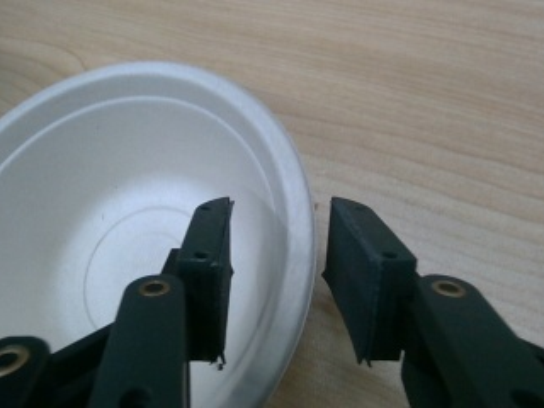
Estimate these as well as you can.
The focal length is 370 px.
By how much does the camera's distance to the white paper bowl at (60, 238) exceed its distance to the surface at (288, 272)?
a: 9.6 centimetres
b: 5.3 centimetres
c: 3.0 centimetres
b
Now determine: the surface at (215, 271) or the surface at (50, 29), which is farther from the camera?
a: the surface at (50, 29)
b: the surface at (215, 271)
a
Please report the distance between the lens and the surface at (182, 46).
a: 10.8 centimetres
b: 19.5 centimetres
b
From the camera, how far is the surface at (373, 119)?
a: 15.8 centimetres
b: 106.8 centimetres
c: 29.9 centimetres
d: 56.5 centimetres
a
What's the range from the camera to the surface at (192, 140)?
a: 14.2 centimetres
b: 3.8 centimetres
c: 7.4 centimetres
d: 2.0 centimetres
a
